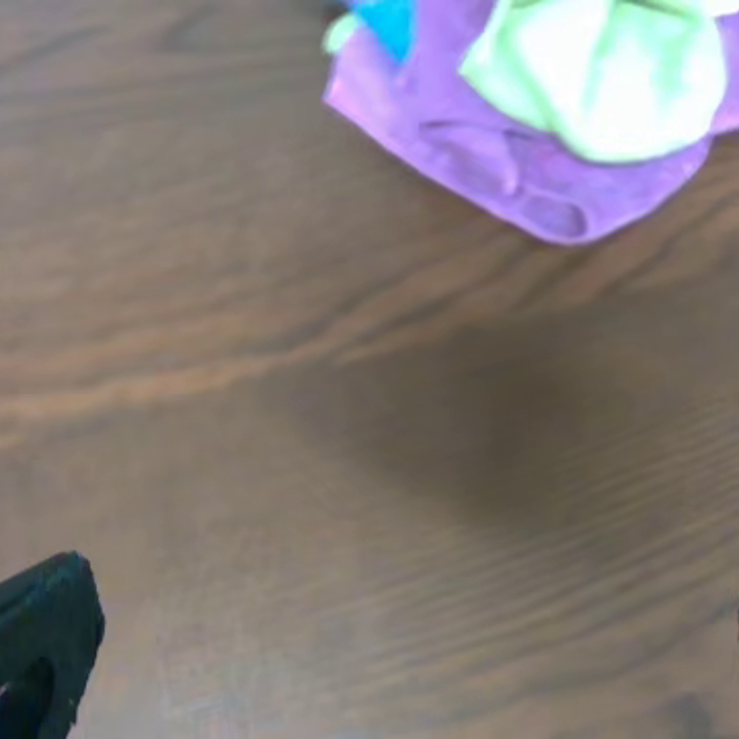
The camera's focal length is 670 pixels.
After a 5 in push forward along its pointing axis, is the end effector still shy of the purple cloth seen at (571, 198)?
Yes
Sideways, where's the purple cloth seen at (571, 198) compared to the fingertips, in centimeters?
Right by 7.9 cm
